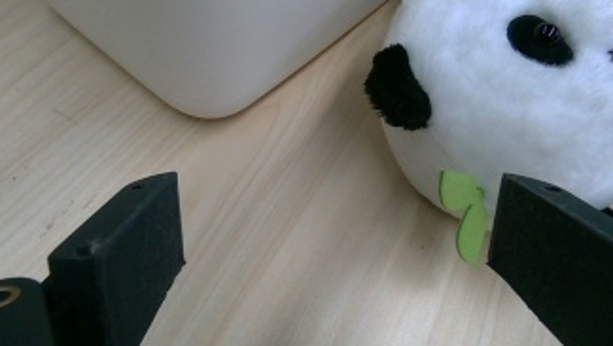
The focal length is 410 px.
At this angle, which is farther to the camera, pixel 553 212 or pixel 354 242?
pixel 354 242

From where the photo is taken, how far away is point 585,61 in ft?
0.507

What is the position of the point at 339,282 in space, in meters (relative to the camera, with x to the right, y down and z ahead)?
(0.016, 0.053, 0.200)

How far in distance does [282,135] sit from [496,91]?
0.119 m

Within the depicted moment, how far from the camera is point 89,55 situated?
0.807ft

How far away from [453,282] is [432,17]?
0.128m

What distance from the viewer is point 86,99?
9.04 inches

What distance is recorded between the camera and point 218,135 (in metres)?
0.231

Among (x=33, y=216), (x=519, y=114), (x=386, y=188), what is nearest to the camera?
(x=519, y=114)

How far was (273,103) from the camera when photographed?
24.9cm

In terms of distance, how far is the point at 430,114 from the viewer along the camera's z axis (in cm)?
17.0

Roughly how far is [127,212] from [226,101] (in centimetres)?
14.1

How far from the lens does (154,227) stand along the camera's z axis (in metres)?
0.084

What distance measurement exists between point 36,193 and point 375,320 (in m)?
0.175

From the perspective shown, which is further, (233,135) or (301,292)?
(233,135)

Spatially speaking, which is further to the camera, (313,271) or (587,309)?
(313,271)

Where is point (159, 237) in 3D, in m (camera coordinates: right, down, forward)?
(-0.031, 0.014, 0.087)

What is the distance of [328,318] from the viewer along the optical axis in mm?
190

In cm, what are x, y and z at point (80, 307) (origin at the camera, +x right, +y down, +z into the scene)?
(-3.6, 2.1, 6.5)

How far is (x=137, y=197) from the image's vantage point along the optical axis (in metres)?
0.084

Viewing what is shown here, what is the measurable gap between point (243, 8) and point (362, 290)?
0.139 meters

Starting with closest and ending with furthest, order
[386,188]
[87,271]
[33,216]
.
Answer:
[87,271]
[33,216]
[386,188]
